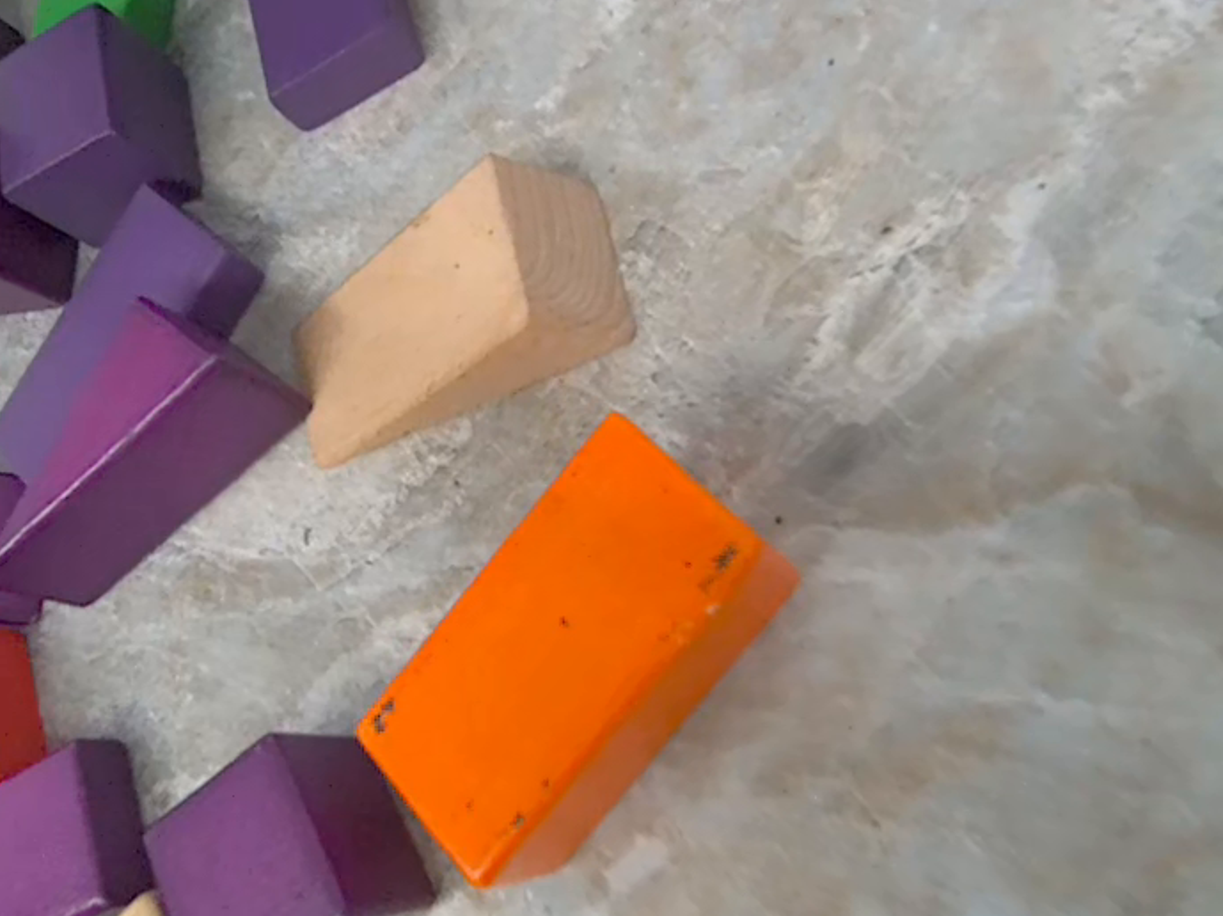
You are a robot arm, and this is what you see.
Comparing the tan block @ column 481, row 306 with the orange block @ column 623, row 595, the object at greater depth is the tan block.
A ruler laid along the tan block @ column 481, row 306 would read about 3 inches.
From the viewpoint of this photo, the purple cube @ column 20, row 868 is 10 inches away.
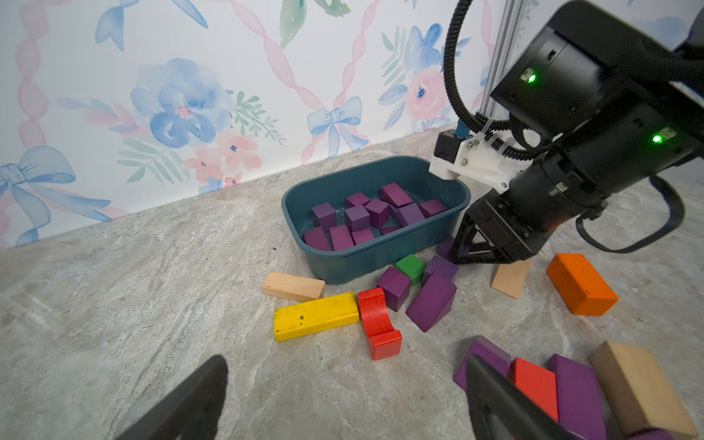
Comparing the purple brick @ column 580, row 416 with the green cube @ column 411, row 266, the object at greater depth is the green cube.
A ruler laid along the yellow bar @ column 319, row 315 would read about 3 inches.
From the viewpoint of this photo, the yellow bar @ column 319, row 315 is 10 inches away.
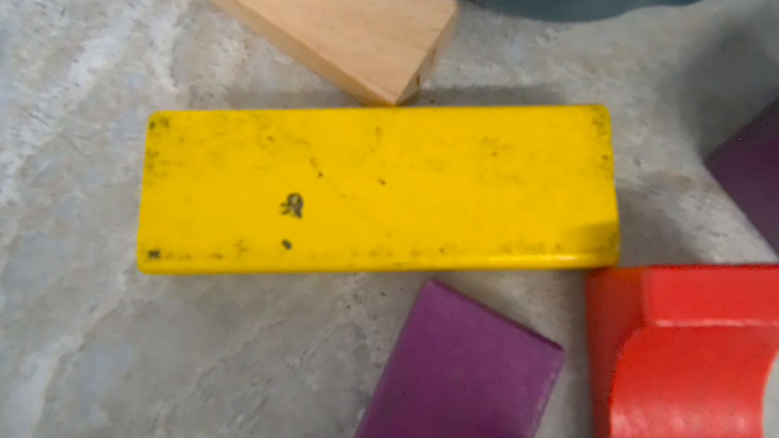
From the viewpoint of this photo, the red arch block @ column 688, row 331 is 3 inches away.
